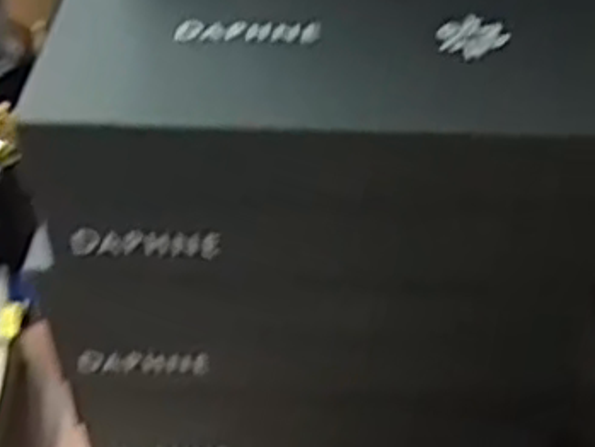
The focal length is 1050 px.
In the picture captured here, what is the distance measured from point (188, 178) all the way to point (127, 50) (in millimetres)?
87

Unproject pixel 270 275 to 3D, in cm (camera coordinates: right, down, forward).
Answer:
(-1.4, 2.7, 53.4)

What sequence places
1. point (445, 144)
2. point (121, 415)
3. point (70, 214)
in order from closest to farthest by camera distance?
point (445, 144), point (70, 214), point (121, 415)

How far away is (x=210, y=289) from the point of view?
0.545 metres

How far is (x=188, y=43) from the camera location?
534 millimetres

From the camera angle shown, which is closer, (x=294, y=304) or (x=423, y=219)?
(x=423, y=219)

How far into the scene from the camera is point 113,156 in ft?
1.592

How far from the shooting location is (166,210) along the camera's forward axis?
51.1 centimetres

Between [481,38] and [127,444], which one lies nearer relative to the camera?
[481,38]

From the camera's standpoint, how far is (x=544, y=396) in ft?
2.017

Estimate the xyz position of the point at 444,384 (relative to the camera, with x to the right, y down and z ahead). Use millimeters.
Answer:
(85, 93, 603)

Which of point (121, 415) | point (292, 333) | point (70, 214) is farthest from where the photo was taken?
point (121, 415)

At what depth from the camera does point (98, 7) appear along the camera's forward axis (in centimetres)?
53.4

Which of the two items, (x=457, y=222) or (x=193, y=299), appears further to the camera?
(x=193, y=299)

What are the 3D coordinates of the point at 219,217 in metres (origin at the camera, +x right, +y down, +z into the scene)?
(-0.038, -0.003, 0.510)

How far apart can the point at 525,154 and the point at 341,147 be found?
0.083 meters

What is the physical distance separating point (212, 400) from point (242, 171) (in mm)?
183

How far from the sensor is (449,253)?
51.6 centimetres

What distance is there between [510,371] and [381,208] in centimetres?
16.1

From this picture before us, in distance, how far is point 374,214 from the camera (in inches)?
19.40

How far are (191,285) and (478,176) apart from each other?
163mm

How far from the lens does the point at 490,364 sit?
23.22 inches

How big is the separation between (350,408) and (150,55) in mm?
237
